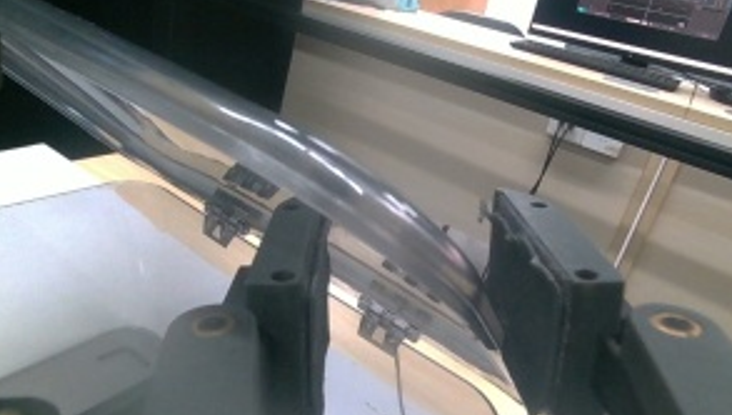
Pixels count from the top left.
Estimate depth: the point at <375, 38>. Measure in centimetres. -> 110.3 centimetres.
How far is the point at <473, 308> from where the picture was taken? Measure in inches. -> It's 3.7 inches away.
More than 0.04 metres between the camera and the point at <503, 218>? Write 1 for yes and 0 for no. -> 1
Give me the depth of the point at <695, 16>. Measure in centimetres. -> About 138.1 centimetres from the camera.
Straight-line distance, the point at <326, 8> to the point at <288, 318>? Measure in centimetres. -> Looks like 147.7 centimetres.
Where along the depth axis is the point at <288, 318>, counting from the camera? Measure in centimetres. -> Estimated at 7.5 centimetres.
